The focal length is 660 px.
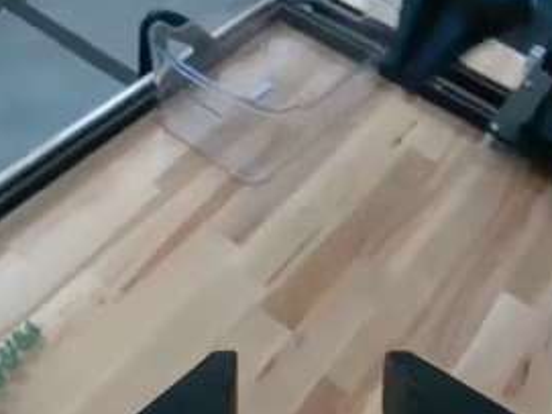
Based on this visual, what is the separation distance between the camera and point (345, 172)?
715 millimetres

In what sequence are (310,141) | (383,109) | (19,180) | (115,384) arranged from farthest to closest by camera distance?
(383,109)
(310,141)
(19,180)
(115,384)

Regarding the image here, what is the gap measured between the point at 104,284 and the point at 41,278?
54 millimetres

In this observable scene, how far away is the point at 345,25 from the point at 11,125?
1280mm

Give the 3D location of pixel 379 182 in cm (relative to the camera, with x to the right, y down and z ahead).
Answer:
(11.0, -2.5, 71.4)

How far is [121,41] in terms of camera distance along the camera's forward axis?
2.158 metres

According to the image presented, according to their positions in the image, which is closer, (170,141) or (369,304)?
(369,304)

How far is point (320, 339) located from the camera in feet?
1.879

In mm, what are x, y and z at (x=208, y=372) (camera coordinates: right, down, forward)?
(-10, 24, 93)

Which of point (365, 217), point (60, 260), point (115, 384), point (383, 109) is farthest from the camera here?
point (383, 109)

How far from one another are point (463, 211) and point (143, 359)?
0.374 meters

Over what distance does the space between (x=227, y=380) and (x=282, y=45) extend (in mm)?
783

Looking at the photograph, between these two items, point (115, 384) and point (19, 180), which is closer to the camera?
point (115, 384)

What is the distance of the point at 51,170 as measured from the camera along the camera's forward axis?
63.9 cm

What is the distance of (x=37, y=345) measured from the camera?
0.524 metres

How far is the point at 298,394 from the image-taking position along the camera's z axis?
1.750 feet

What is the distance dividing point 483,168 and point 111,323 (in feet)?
1.478

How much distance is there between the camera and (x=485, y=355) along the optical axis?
0.590 metres

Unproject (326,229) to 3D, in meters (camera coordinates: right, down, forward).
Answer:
(0.050, 0.024, 0.658)

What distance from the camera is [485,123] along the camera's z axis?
79.5 cm

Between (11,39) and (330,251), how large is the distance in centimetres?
177.4

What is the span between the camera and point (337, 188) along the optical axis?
0.697 m

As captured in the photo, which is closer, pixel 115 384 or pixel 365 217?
pixel 115 384
